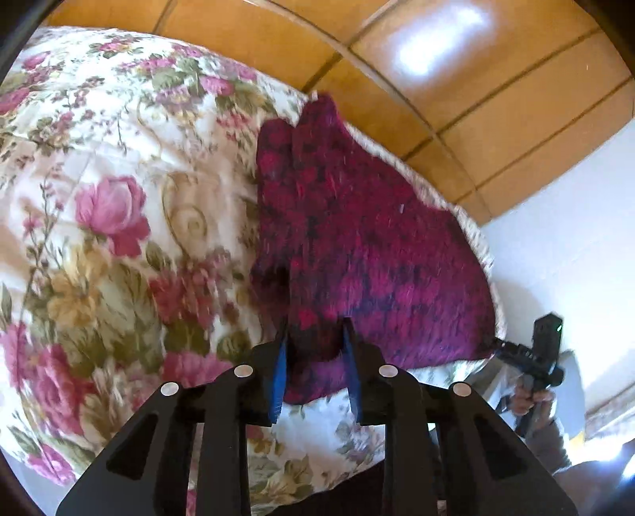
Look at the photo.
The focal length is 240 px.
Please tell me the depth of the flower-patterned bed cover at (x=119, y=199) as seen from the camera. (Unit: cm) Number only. 12.0
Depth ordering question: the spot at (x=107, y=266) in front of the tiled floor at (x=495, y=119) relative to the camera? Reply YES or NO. YES
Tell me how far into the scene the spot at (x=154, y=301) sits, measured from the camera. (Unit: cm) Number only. 11.3
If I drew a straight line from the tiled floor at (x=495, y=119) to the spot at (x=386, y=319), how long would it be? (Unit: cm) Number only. 80.3
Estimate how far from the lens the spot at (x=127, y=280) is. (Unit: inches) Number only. 4.2
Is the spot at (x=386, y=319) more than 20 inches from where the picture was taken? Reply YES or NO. NO
